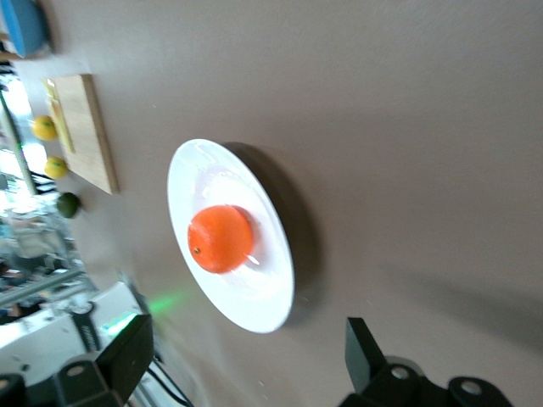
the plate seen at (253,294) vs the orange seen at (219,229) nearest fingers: orange
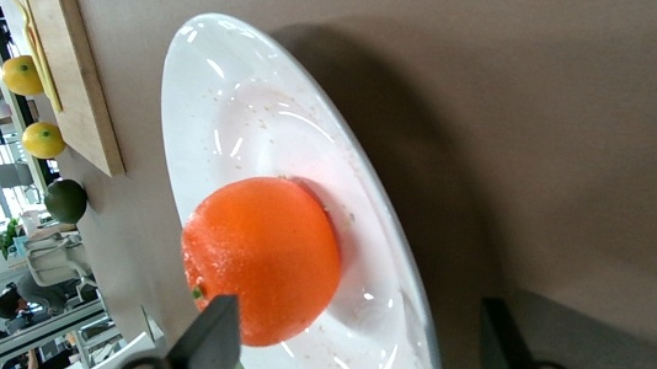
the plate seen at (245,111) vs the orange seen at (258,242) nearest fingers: orange
